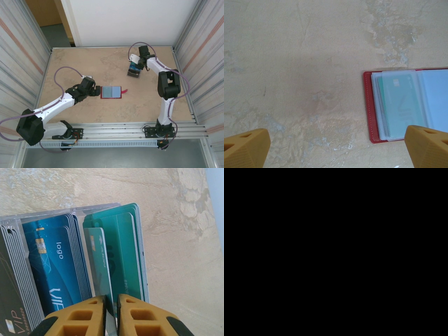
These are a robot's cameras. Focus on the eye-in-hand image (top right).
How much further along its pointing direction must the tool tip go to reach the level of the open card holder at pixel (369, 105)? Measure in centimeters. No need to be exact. 10 cm.
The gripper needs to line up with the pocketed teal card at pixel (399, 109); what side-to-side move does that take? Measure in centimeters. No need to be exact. 9 cm right.
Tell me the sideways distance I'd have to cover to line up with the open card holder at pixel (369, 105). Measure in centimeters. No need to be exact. 5 cm right.
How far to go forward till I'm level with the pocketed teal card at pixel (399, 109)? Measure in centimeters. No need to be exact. 9 cm.
